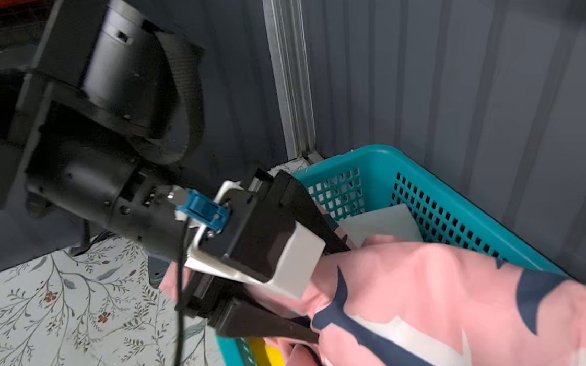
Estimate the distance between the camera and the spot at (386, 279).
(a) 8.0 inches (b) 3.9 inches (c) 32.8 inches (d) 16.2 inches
a
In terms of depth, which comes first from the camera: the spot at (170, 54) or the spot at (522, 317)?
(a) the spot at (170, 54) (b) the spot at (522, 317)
b
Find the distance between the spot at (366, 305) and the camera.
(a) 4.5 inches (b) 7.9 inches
b
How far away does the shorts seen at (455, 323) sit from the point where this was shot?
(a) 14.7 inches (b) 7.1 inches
b
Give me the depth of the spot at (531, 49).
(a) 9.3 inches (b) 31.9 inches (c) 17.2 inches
a
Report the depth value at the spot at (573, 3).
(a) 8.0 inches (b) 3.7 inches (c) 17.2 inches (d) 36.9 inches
a
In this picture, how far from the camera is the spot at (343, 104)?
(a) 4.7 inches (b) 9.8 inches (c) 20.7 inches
c
